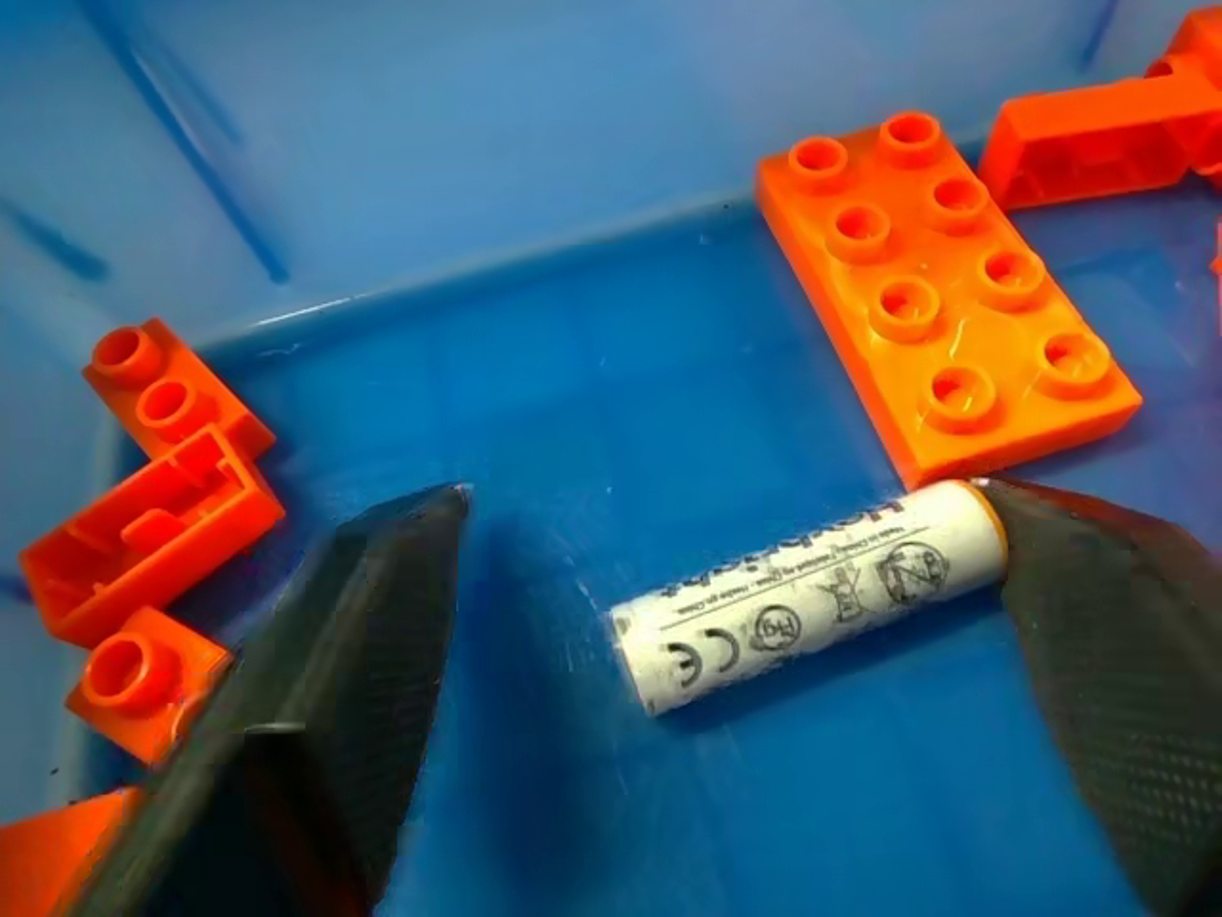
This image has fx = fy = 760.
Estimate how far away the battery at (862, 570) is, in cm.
9.1
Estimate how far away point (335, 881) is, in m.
0.063
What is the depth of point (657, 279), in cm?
13.0
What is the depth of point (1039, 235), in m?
0.127
